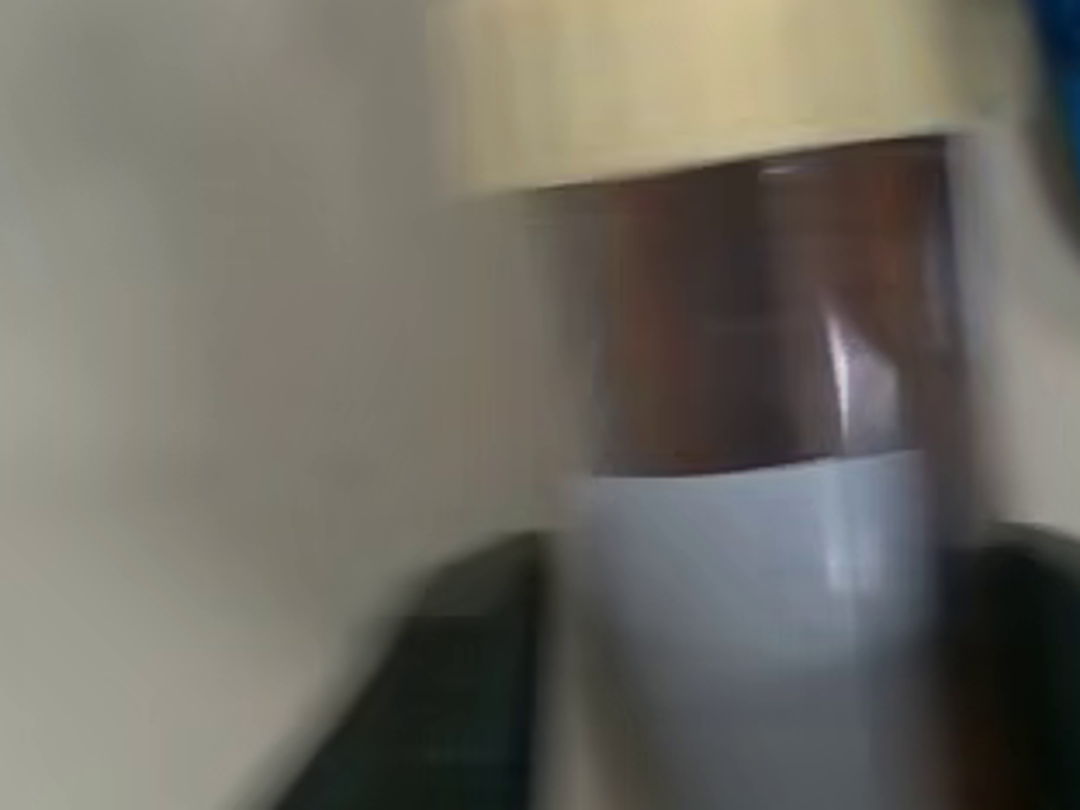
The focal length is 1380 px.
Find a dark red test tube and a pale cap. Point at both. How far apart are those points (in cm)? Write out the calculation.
Dark red test tube: at (770, 555), depth ≈ 8.4 cm
Pale cap: at (718, 43), depth ≈ 7.6 cm
Difference in the image plane ≈ 2.9 cm
Depth difference = 8.4 − 7.6 = 0.8 cm
Distance = √(difference in the image plane² + depth difference²) = √(2.9² + 0.8²) = 3.0 cm
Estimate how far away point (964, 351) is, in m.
0.091
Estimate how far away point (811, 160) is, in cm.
8.2
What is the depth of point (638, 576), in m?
0.089
